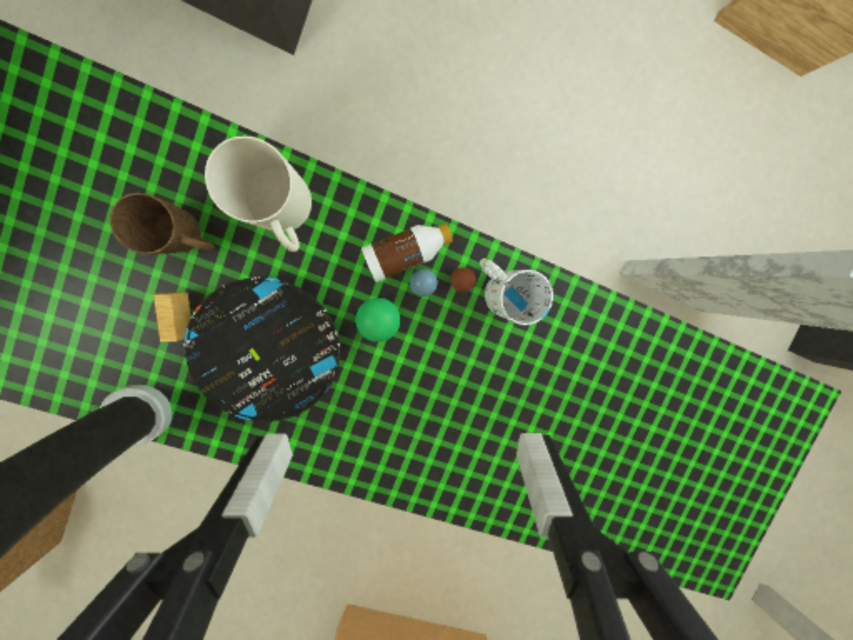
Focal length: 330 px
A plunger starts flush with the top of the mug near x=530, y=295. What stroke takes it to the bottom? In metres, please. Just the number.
0.072
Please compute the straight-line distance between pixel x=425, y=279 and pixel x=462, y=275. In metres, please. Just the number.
0.057
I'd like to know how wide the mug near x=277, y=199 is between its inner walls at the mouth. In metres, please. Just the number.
0.092
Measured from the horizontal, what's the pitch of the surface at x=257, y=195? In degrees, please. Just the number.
0
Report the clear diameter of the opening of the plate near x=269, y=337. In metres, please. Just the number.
0.215
